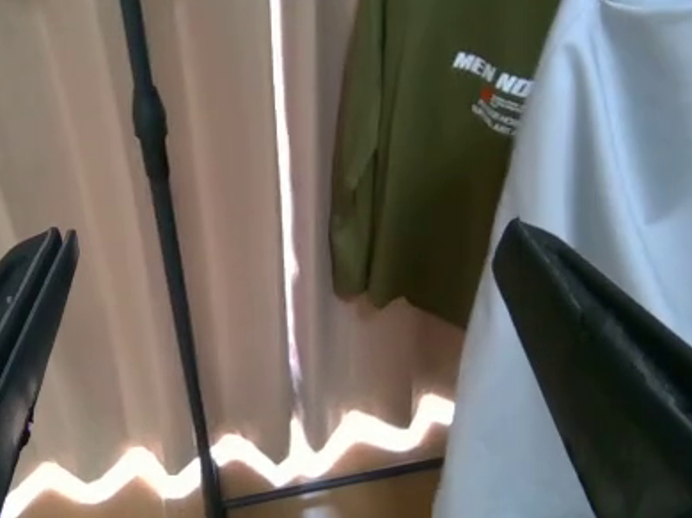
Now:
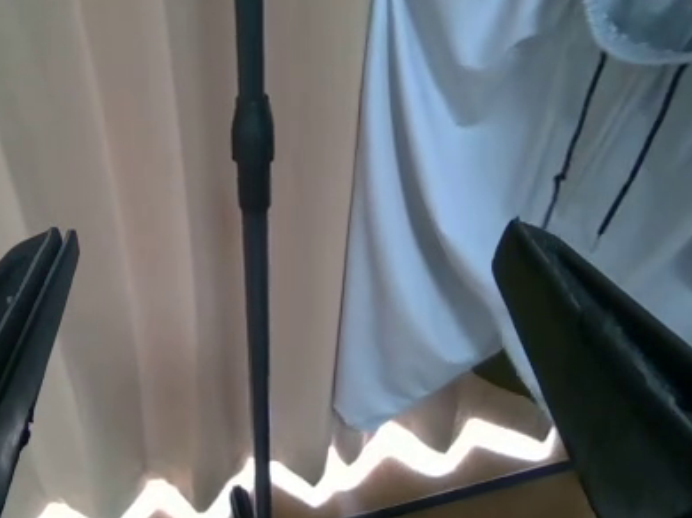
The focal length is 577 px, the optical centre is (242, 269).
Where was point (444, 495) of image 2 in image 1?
[397, 470]
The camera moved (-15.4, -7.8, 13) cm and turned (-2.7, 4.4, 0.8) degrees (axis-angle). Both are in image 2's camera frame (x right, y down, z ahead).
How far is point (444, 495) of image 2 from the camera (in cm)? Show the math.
Same point in image 1: (397, 470)
Lens distortion: small
Corrected for the turn = (397, 470) rotated by (2.7, -4.4, -0.8) degrees = (351, 435)
Shift in x = 351 − 444 = -93 px
Pixels from centre = 351 − 242 = 109 px
Depth = (focal length × move right − pixels from centre × move ahead) ÷ shift = (577 × (-15.4) − 109 × 13) ÷ (-93) = (-8885.8 − 1417) ÷ (-93) = -10302.8 ÷ (-93) = 110.8 cm
